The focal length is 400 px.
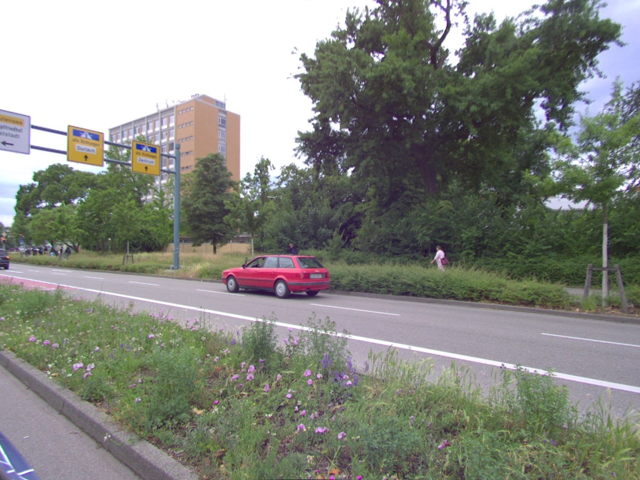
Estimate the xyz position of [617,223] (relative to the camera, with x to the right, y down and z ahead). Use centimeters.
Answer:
(1152, -63, 1578)

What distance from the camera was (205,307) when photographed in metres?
10.5

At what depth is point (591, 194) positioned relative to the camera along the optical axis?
9.93 meters

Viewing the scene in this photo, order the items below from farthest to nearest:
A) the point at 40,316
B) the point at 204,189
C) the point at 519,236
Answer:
the point at 204,189, the point at 519,236, the point at 40,316

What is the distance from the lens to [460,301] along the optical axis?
12.1m

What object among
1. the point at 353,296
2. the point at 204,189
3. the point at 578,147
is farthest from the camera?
the point at 204,189

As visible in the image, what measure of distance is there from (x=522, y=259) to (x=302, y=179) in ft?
76.8

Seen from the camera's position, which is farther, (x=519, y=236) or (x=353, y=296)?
(x=519, y=236)

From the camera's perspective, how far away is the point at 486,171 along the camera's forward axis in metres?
27.4

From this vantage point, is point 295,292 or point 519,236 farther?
point 519,236

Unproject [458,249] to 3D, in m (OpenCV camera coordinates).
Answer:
(6.61, 0.42, 19.23)

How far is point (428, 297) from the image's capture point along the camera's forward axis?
1282 centimetres

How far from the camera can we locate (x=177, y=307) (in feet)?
33.5

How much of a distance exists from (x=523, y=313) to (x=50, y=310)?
1101 cm

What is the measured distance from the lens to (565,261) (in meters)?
16.4

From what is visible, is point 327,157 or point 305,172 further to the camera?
point 305,172

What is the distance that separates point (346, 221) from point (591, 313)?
25225mm

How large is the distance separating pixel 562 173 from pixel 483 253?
872cm

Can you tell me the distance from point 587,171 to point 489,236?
8.47m

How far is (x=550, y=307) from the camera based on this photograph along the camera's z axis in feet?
35.1

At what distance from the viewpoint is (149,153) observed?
74.3 ft

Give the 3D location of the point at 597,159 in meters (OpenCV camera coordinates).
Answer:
(7.19, -2.04, 10.54)

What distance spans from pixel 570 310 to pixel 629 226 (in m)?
7.76
